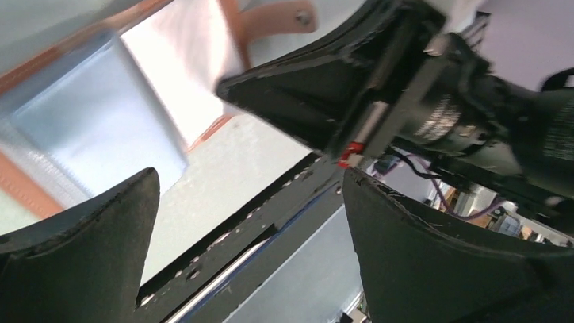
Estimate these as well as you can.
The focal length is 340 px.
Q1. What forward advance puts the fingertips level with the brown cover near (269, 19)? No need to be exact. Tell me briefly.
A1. Roughly 113 millimetres.

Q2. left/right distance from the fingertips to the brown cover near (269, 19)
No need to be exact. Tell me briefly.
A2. Best guess: 12 millimetres to the right.

